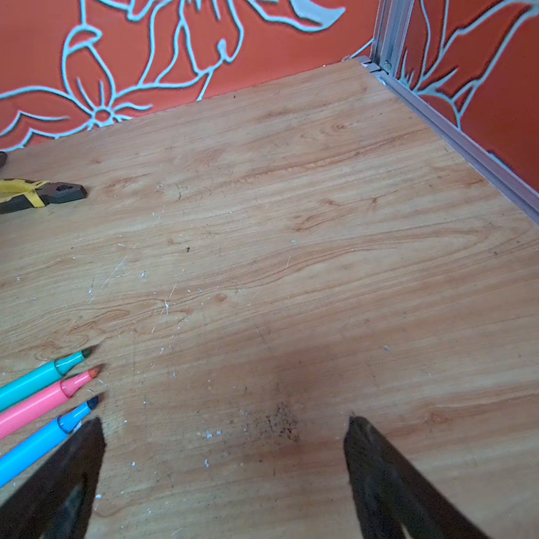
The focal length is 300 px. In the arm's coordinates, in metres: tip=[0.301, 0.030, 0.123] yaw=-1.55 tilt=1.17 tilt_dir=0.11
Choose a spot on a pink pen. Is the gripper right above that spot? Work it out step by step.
Pink pen: pixel (41, 403)
Spot straight below the gripper: (259, 477)
Error right in the image ≈ -0.151 m
Error up in the image ≈ 0.044 m
Image right, in the arm's axes = (cos(yaw), sin(yaw)) = (cos(-1.55), sin(-1.55)) = (0.021, -1.000)
Image up, in the arm's axes = (-sin(yaw), cos(yaw)) = (1.000, 0.021)
Move = error right · image right + error up · image up = -0.151 · (0.021, -1.000) + 0.044 · (1.000, 0.021) = (0.041, 0.152) m
Goal = tip + move = (0.301, 0.030) + (0.041, 0.152) = (0.342, 0.182) m
Length of the move = √(0.041² + 0.152²) = 0.157 m
Lined up (within 0.02 m)? 0.157 ≥ 0.02, so no
